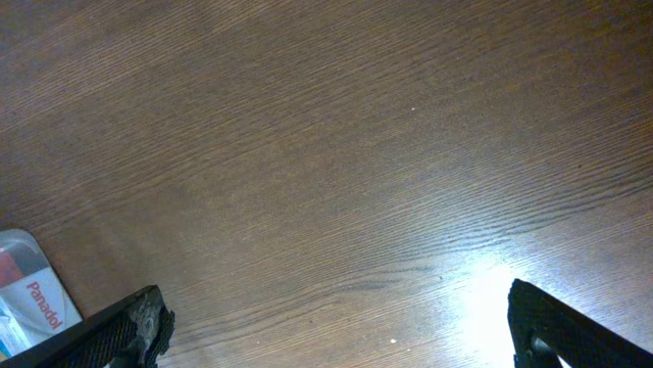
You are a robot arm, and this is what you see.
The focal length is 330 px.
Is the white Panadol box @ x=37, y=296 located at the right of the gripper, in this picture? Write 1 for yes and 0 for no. 0
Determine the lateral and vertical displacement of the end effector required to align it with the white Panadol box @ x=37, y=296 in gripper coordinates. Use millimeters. Left by 260 millimeters and down by 146 millimeters.
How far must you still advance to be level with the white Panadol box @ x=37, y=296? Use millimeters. 154 millimeters.
